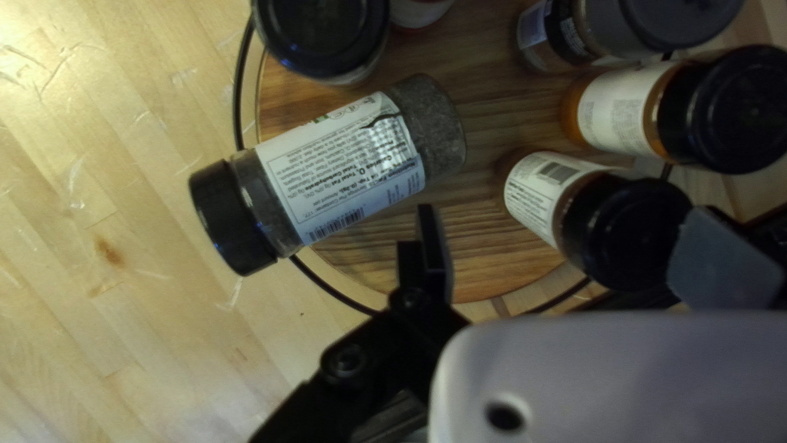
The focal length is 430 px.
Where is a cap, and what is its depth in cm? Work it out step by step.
Pixel: (242, 243)
Opposite edges: (202, 169), (256, 271)
Span in the image = √((256 − 202)² + (271 − 169)²) = 115 px
Physical span ≈ 5.2 cm
Depth = focal length × physical span / span in the image = 430 × 5.2 / 115 = 19.4 cm
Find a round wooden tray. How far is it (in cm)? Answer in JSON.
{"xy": [506, 99], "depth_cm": 24.9}
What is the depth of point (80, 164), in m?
0.278
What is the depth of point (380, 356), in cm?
9.7
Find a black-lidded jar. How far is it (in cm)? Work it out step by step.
Pixel: (299, 186)
Opposite edges: (206, 230), (457, 116)
Span in the image = √((457 − 206)² + (230 − 116)²) = 276 px
Physical span ≈ 12.2 cm
Depth = focal length × physical span / span in the image = 430 × 12.2 / 276 = 19.0 cm
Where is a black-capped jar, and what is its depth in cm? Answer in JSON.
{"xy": [608, 217], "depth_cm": 16.7}
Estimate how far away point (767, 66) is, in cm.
14.5
